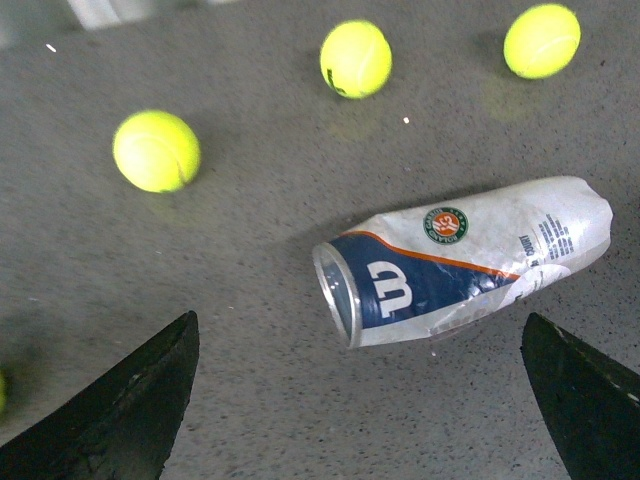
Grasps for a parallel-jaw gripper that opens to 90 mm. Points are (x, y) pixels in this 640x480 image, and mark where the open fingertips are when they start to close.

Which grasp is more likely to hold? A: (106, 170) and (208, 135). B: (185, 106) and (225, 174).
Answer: A

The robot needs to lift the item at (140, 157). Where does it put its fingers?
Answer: [[109, 167], [209, 144]]

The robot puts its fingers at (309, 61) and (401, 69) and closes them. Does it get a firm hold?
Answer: Yes

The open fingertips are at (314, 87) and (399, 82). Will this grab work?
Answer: No

